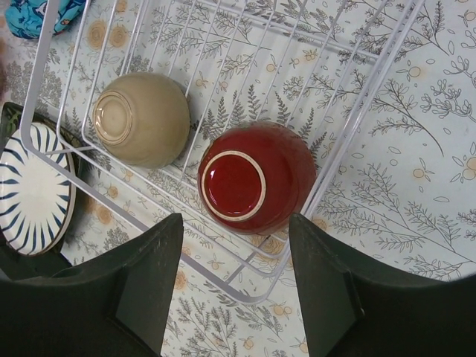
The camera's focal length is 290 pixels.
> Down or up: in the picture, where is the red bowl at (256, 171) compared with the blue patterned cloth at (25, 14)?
down
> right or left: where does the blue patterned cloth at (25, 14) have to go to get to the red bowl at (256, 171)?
right
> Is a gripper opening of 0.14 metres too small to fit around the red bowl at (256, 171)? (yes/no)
no
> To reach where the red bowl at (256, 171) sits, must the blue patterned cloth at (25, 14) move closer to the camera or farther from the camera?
closer
